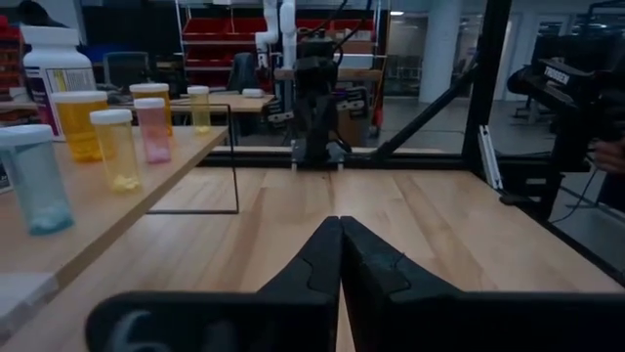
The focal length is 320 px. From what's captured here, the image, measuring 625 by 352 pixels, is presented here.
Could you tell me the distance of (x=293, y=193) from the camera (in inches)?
24.53

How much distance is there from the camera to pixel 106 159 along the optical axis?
0.24 m

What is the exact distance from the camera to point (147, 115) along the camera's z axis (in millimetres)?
299

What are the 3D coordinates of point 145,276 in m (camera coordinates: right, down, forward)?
(-0.205, 0.118, 0.381)

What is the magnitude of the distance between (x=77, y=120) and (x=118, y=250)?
20.4cm

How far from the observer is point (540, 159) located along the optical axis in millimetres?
785

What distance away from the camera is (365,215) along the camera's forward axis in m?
0.54

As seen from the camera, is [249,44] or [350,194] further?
[249,44]

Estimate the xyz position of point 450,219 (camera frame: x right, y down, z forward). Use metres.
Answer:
(0.229, 0.068, 0.530)

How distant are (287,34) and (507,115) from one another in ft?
14.75

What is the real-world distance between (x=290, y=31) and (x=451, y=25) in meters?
3.56

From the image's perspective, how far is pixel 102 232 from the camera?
19.3cm

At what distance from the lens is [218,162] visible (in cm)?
77.4

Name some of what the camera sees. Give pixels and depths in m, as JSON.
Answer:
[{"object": "teal vial", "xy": [35, 181], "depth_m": 0.183}, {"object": "yellow vial", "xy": [115, 148], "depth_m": 0.236}, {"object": "pink vial", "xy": [151, 127], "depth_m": 0.305}]

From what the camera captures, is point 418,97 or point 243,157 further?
point 418,97

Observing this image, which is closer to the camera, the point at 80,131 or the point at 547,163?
the point at 80,131

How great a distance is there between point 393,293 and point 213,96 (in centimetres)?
287.2

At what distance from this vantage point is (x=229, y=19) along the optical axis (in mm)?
4412
